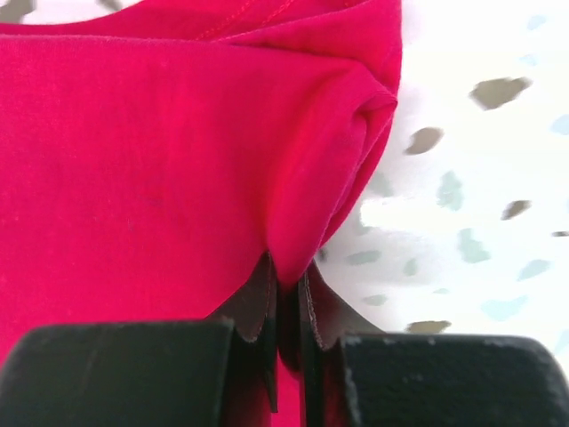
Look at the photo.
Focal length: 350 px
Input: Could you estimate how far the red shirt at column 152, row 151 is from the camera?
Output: 137 mm.
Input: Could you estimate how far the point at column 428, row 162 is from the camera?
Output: 136 mm.
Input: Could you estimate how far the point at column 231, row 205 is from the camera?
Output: 143 mm.
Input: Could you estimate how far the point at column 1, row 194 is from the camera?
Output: 143 mm.
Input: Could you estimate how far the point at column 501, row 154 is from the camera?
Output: 133 mm.
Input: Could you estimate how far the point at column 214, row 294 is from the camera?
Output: 157 mm.
